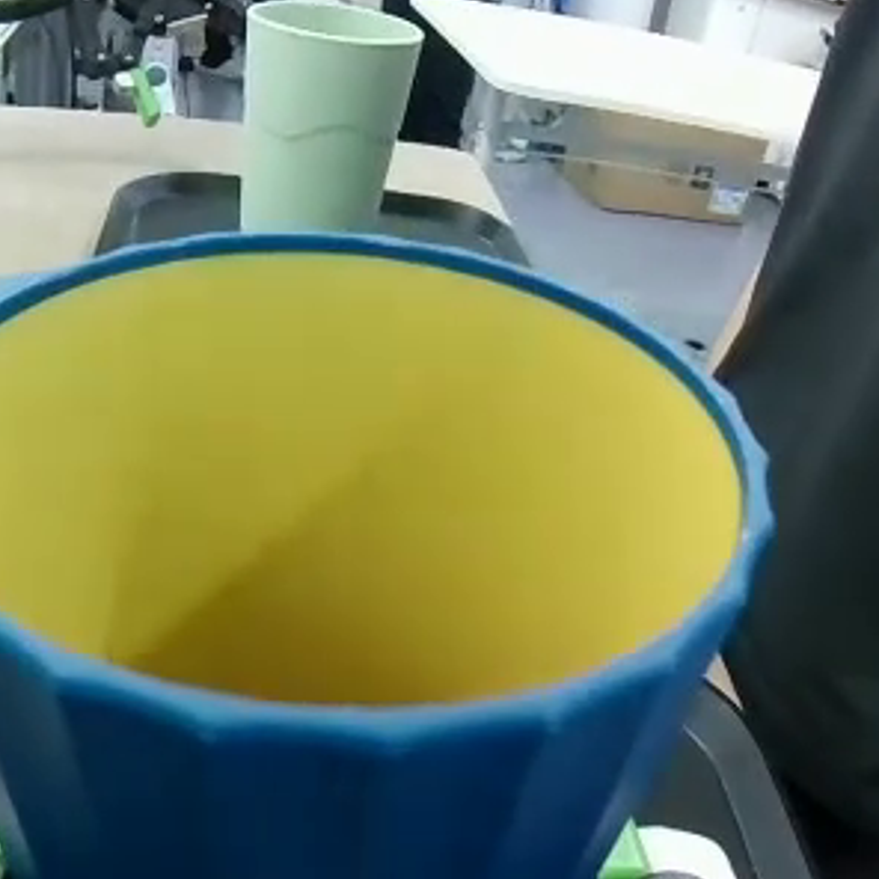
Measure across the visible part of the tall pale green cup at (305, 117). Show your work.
Physical size: about 7.9 cm
Edge pixels: (243, 113), (400, 124)
Apparent size = sqrt((400 - 243)^2 + (124 - 113)^2) = 157 px
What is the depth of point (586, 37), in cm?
156.8
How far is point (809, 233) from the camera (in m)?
0.439
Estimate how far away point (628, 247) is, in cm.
310.5
